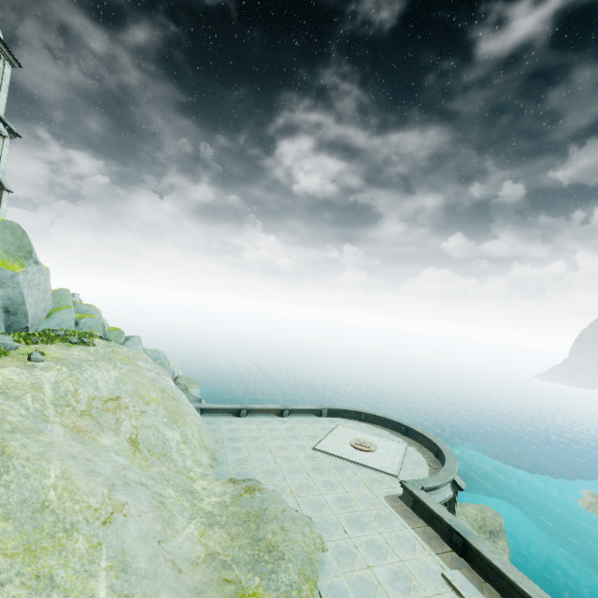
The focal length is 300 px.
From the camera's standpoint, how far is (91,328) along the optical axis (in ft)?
75.6

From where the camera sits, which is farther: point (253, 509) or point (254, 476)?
point (254, 476)

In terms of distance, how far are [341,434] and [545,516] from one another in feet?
113

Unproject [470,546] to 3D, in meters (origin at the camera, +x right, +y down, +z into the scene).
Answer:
(6.92, 9.98, 12.07)

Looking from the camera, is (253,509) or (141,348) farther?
(141,348)

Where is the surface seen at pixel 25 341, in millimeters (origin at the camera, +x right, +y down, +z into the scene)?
(-14996, 2333, 16406)

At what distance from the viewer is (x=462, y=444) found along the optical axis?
202ft

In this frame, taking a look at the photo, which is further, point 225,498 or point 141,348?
point 141,348

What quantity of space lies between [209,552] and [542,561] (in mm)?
37932

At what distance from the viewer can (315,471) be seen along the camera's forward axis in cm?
1775

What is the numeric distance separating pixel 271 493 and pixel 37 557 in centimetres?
931

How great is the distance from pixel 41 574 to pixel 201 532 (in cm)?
522

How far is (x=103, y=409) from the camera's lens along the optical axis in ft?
46.4

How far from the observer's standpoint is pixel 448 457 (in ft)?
65.3

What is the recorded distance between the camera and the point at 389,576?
1103 centimetres

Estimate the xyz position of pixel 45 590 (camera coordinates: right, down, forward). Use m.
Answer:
(-5.91, 6.78, 6.97)

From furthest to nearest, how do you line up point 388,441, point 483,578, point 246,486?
point 388,441
point 246,486
point 483,578

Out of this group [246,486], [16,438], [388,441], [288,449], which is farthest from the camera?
[388,441]

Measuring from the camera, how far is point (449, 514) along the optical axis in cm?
1380

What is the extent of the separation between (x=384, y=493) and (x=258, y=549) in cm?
839

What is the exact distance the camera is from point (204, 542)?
35.4 ft

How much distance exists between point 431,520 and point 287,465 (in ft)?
26.1

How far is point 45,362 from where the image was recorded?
1454cm
